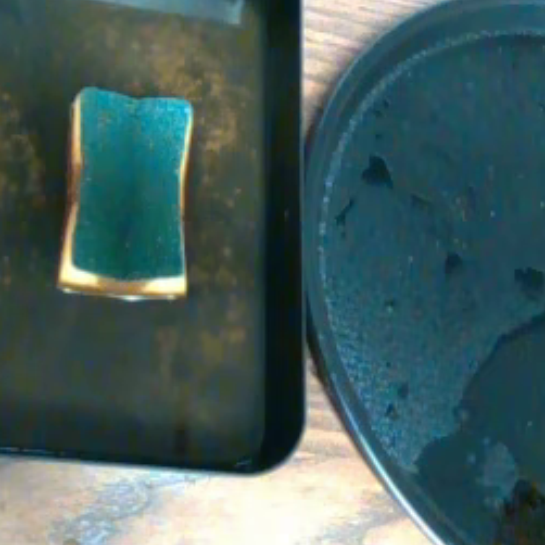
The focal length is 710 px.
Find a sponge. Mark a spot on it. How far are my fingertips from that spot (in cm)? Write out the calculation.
Where the fingertips would meet: at (183, 515), depth ≈ 9.5 cm
Sponge: at (129, 148), depth ≈ 31.1 cm
Ahead = object depth - fingertip depth = 31.1 - 9.5 = 21.6 cm
Right of the fingertips ≈ -2.6 cm
Down from the fingertips ≈ -8.5 cm
Distance = √(ahead² + right² + down²) = √(21.6² + (-2.6)² + (-8.5)²) = 23.4 cm
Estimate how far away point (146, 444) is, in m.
0.295
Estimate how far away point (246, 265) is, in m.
0.333
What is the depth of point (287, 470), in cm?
30.8
